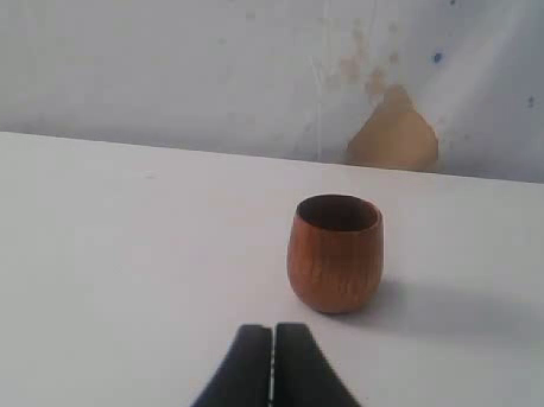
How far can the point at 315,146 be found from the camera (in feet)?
2.535

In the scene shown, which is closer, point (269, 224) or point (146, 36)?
point (269, 224)

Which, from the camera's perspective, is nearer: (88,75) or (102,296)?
(102,296)

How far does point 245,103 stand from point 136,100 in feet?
0.488

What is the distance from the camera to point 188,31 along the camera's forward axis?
0.725 m

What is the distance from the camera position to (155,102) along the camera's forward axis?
77.7cm

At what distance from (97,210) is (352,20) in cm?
36.4

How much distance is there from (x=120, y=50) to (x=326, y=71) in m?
0.265

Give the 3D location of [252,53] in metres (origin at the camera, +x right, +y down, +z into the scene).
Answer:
(-0.024, -0.186, 0.727)

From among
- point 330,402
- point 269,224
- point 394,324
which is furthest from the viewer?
point 269,224

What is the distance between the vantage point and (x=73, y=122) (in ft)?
2.660

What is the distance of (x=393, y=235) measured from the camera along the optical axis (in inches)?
23.21

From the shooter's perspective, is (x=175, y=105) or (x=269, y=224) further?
(x=175, y=105)

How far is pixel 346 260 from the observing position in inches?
16.79

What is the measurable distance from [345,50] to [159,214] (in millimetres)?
302

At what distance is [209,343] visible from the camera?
0.426m

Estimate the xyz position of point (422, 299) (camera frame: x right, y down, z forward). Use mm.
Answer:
(124, 80, 488)

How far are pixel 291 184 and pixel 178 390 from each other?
1.158 feet

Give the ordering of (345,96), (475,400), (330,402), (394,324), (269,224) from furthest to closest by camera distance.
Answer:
1. (345,96)
2. (269,224)
3. (394,324)
4. (475,400)
5. (330,402)

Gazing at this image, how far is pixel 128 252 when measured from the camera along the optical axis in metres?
0.536

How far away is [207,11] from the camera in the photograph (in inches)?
27.95

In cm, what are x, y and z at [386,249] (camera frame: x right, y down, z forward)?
(10.9, 4.4, 56.1)

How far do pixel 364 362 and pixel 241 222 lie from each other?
0.747 ft
